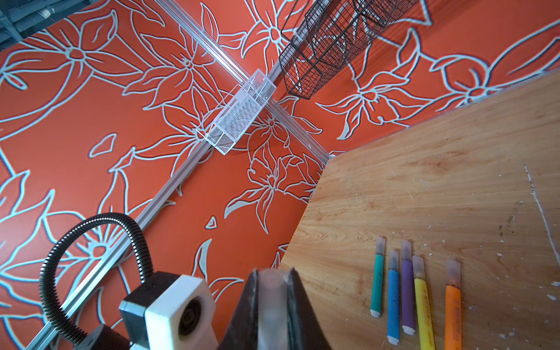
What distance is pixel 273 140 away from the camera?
2.630 feet

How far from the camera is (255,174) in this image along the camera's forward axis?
73.7cm

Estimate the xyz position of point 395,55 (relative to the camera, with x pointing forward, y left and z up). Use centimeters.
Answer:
(48.0, -30.0, 26.1)

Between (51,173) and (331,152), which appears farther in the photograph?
(331,152)

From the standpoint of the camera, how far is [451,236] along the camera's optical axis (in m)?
0.313

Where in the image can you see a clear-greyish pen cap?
(271,302)

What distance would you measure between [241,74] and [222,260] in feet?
2.092

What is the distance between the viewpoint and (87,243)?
496 mm

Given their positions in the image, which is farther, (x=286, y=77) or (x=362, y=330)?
(x=286, y=77)

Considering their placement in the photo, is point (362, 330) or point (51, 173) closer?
point (362, 330)

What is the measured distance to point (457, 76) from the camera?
445 mm

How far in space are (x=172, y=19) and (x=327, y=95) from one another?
2.028ft

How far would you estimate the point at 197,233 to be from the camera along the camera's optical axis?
1.998 ft

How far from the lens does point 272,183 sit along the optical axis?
2.493ft

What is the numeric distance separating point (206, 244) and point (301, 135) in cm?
54.0

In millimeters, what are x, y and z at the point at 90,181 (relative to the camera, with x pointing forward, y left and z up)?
(523, 487, -31)

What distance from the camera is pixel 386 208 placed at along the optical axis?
0.449 metres

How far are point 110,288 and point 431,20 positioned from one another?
93.9 centimetres
